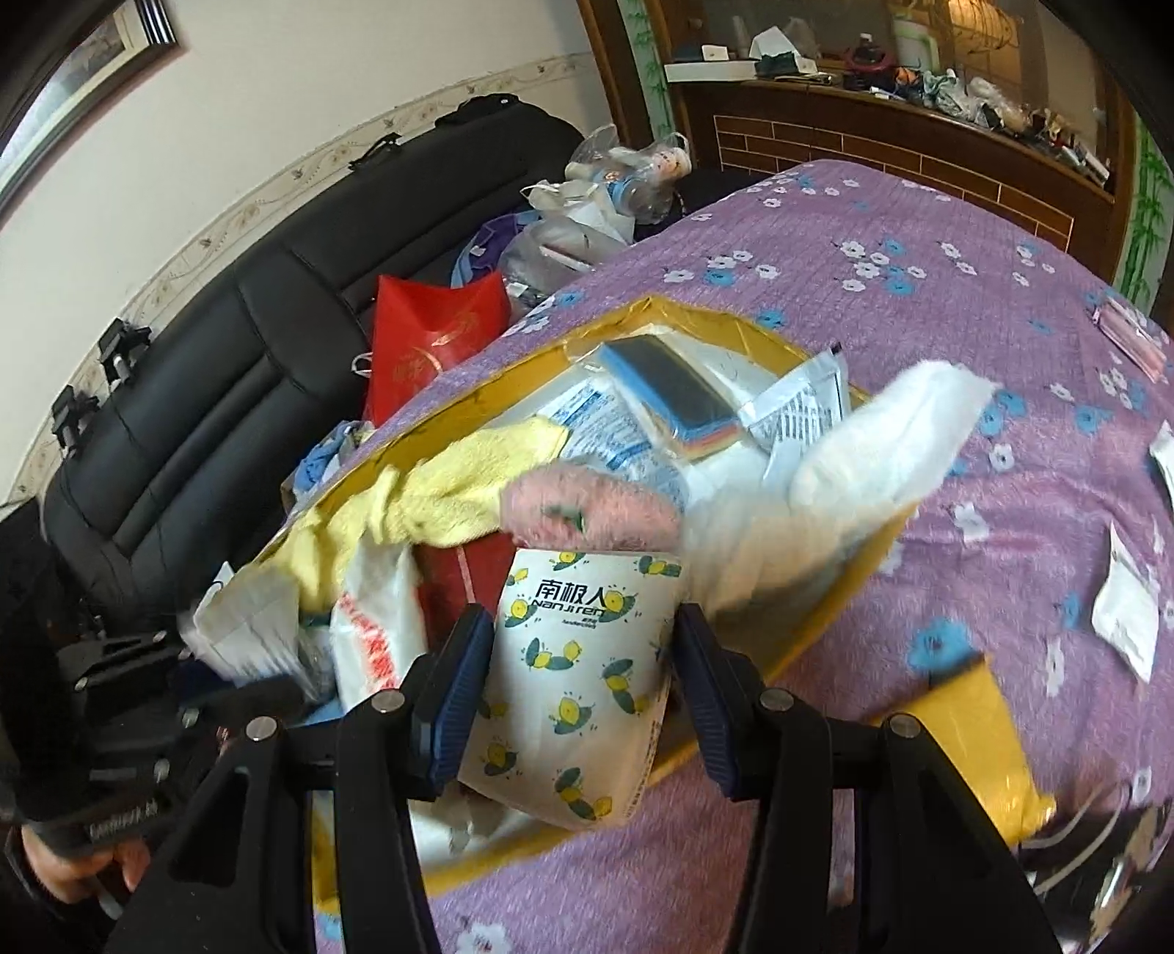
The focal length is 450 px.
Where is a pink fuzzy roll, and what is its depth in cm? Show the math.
Position in the image: (560, 505)
Endpoints: (500, 503), (677, 512)
Span in pixels = √((677 - 500)² + (512 - 503)²) = 177 px
Actual span ≈ 6.1 cm
Distance from the camera = focal length × actual span / span in pixels = 450 × 6.1 / 177 = 15.5 cm
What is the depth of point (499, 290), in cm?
71.8
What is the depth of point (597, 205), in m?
0.828
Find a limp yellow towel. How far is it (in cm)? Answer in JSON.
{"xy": [446, 501], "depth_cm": 18.6}
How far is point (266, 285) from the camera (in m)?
0.719
